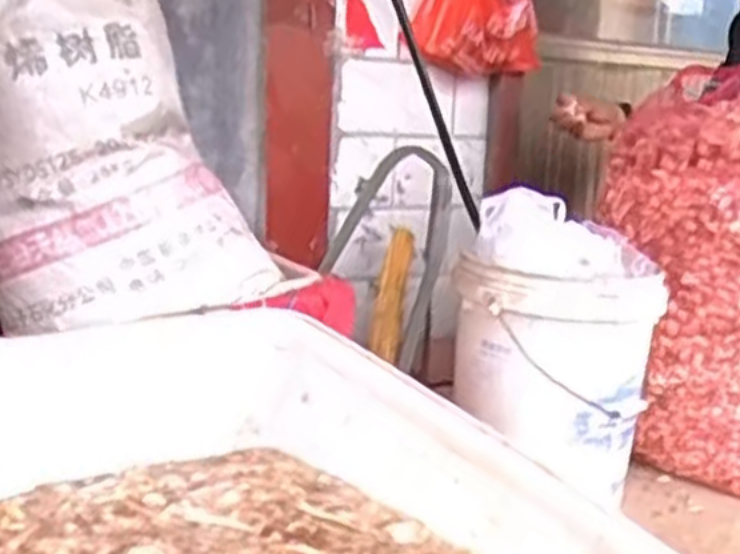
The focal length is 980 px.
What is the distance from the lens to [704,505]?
4.785 ft

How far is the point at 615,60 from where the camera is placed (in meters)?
2.084

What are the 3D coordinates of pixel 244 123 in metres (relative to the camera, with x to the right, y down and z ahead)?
(-0.212, -0.261, 1.661)

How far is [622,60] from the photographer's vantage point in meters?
2.075

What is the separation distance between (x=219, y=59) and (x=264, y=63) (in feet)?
0.256

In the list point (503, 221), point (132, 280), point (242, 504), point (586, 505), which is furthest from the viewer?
point (503, 221)

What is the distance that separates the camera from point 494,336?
4.409 feet

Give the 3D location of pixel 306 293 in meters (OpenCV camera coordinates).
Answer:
(-0.088, 0.023, 1.346)

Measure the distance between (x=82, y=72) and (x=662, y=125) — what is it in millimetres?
856

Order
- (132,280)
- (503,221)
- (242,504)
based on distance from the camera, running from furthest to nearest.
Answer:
(503,221) → (132,280) → (242,504)

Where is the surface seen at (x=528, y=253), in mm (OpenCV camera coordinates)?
(223, -33, 1368)

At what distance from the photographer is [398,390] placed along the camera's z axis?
1.088 m

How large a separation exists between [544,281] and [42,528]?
0.696 metres

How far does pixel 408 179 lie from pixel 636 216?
18.33 inches

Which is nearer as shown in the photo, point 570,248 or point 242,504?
point 242,504

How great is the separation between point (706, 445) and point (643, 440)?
0.094 metres

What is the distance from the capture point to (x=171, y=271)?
1.258 meters

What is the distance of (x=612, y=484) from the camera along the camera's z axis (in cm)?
137.7

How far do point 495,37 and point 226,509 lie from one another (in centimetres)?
99.8

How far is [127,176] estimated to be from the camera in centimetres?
123.7

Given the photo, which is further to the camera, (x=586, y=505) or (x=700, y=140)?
(x=700, y=140)

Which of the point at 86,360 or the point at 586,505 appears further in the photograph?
the point at 86,360

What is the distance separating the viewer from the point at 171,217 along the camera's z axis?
4.086 feet
